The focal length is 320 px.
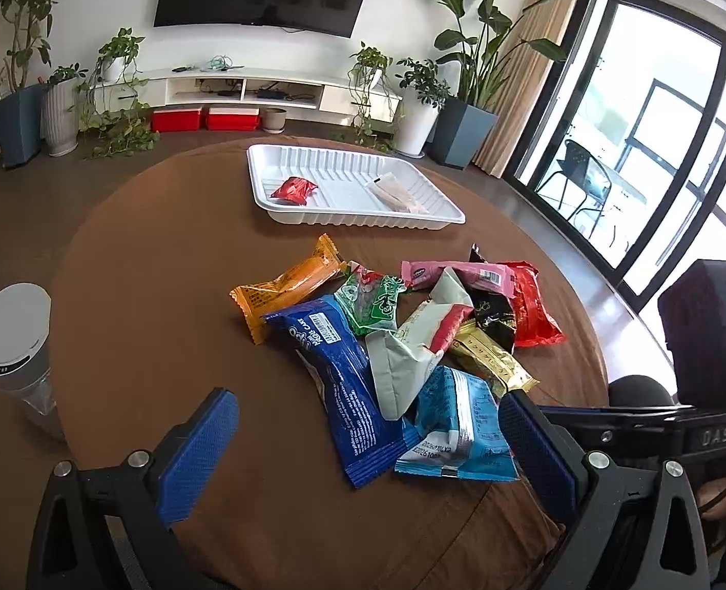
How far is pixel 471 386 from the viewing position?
0.679ft

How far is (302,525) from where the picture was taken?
153mm

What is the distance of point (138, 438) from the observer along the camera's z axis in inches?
6.19

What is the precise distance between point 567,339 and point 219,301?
1.330ft

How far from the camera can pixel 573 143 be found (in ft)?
6.660

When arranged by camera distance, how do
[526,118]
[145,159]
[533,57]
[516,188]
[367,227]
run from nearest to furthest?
[367,227]
[145,159]
[533,57]
[526,118]
[516,188]

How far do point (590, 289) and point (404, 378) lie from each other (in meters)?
2.095

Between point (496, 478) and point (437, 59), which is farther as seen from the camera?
point (437, 59)

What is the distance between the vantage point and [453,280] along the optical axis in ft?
0.986

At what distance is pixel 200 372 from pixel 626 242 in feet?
8.719

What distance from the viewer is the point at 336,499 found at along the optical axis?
17.2 centimetres

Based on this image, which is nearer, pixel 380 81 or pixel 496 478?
pixel 496 478

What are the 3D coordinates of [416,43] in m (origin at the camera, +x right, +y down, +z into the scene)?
(0.376, -1.836, 1.761)

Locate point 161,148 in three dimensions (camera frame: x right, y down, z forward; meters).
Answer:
(-1.143, -0.831, 1.394)

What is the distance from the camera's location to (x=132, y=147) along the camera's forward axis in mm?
1316

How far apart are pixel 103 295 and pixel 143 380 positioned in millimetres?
106

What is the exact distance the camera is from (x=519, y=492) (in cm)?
19.4

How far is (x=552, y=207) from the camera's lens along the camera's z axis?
230.1 cm

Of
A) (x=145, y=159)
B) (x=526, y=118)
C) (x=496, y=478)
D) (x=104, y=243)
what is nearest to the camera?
(x=496, y=478)

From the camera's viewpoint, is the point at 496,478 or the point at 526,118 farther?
the point at 526,118

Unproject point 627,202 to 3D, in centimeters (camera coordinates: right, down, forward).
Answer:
(202.0, -72.5, 173.1)

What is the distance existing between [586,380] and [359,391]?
293mm

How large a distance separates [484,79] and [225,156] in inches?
86.91
